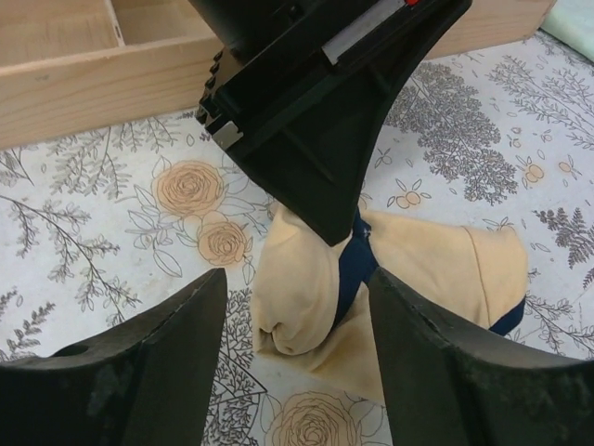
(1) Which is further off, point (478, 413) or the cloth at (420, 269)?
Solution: Depth comparison of point (478, 413) and the cloth at (420, 269): the farther is the cloth at (420, 269).
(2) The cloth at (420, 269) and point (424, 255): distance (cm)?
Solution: As the crow flies, the cloth at (420, 269) to point (424, 255) is 0.8 cm.
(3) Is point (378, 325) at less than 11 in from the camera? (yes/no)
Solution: Yes.
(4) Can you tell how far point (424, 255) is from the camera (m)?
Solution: The range from the camera to point (424, 255) is 0.208 m.
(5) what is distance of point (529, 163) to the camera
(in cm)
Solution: The range from the camera to point (529, 163) is 27.3 cm.
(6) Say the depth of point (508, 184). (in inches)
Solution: From the lens, point (508, 184) is about 10.3 in away.
